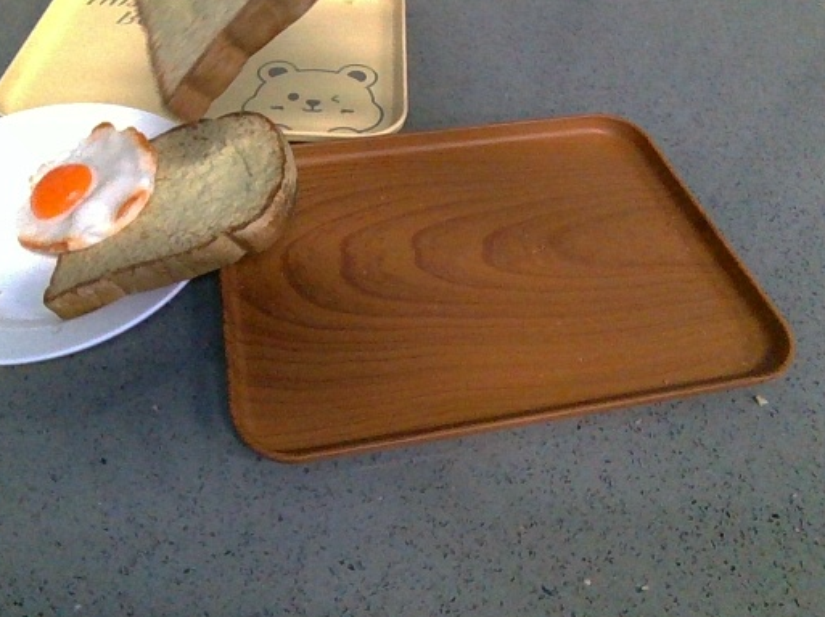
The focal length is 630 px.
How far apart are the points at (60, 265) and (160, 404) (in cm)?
9.7
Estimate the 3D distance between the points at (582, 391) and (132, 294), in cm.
24.9
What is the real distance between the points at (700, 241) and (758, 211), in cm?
6.5
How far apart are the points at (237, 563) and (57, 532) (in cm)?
8.5
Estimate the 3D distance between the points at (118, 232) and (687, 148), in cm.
40.5
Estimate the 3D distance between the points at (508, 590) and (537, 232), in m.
0.216
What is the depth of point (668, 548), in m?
0.290
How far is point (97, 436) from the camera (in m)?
0.318
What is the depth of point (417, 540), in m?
0.290
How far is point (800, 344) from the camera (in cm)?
36.3
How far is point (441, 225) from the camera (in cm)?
40.3
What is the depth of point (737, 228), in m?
0.418
